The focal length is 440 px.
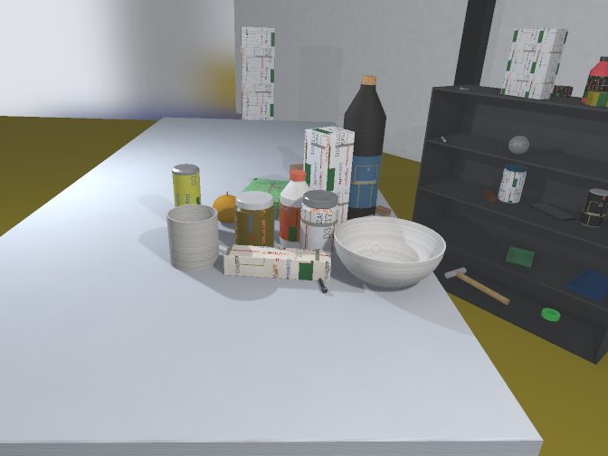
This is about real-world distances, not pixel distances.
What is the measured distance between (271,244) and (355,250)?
0.15 m

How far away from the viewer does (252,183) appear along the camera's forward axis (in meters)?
1.10

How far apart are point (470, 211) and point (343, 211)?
1.27 meters

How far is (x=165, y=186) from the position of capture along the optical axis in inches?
45.82

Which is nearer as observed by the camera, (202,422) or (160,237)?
(202,422)

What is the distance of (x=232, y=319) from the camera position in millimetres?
638

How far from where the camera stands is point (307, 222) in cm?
76.6

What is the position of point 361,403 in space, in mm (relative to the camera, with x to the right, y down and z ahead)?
(65, 201, 504)

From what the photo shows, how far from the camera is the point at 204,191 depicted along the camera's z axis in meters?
1.14

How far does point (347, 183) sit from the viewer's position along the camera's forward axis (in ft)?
2.98

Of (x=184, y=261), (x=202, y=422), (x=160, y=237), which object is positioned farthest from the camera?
(x=160, y=237)

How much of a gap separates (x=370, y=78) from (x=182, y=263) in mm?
515

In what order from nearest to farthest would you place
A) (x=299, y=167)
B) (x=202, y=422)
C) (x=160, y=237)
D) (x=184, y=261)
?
(x=202, y=422) → (x=184, y=261) → (x=160, y=237) → (x=299, y=167)

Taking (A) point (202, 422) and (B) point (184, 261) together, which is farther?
(B) point (184, 261)

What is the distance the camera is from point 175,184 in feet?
2.84

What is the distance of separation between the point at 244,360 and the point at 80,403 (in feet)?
0.62

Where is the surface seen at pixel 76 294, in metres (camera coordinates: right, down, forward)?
(-0.355, 0.104, 0.679)

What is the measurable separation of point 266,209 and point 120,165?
0.75 meters

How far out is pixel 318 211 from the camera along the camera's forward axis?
752 millimetres

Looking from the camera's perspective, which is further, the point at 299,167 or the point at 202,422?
the point at 299,167

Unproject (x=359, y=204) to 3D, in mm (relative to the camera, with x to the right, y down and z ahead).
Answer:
(121, -50, 963)

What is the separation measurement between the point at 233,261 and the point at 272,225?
11.2 centimetres

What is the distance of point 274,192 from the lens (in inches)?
40.99
